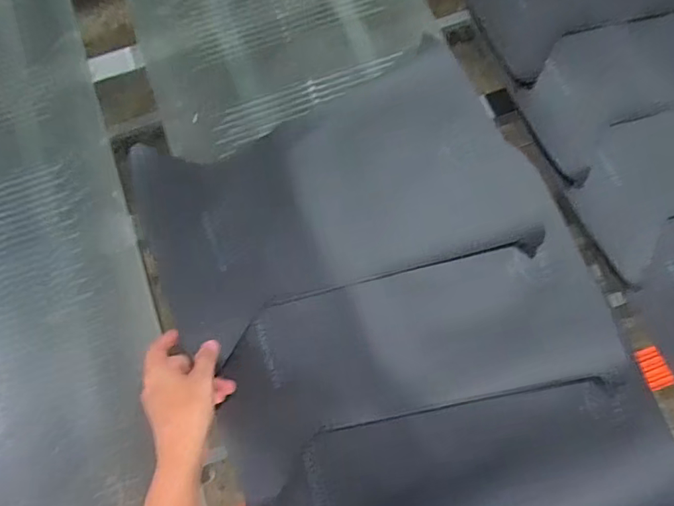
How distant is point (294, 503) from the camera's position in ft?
1.726

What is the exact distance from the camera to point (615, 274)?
22.71 inches

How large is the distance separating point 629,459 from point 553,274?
20.7 cm

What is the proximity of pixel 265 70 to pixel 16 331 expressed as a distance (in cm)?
44.3

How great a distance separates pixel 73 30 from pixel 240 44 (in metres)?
0.225

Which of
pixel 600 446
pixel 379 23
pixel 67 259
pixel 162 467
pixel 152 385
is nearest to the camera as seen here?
pixel 162 467

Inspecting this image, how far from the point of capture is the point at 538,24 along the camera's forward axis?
0.661 m

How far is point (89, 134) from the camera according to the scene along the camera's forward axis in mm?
638

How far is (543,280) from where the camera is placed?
1.933ft

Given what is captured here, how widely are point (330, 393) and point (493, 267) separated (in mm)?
241

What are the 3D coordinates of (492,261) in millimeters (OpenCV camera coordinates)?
(185, 11, 594)

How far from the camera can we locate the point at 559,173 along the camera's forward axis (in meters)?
0.609

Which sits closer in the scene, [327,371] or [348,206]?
[327,371]

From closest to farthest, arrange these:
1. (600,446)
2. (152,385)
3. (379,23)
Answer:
1. (152,385)
2. (600,446)
3. (379,23)

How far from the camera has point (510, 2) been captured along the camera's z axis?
66.0cm

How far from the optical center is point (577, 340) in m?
0.573

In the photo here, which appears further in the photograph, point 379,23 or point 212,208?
point 379,23

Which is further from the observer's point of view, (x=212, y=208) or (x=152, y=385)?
(x=212, y=208)

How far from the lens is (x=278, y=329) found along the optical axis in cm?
57.0

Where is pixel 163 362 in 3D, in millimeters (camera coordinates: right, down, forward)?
(-175, 111, 507)

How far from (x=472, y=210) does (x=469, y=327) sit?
0.458ft

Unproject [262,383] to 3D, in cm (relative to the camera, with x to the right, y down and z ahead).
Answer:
(-8.3, 14.6, 56.0)

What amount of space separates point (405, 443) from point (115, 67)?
0.633 metres
